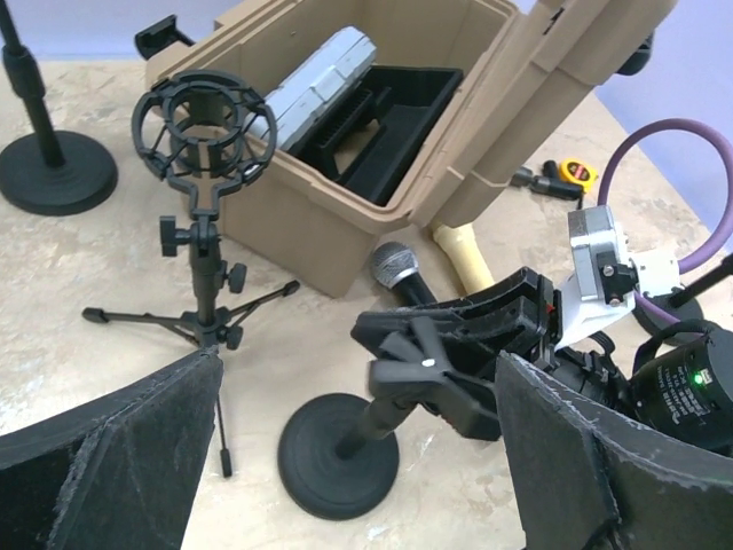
Query: So in this frame, is the gripper off to the right or the left of the microphone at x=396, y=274?
Result: left
Query: Would a person carrying the tan case at x=534, y=62 over to the microphone have to move it toward the right or the left side of the photo?
Result: left
Query: Relative to the tan case at x=534, y=62, is the microphone closer to or farther from the camera?
Result: farther
Query: The microphone doesn't move. Which direction in the frame, up or down, does the tan case at x=534, y=62 have to travel to reach it?
Result: down
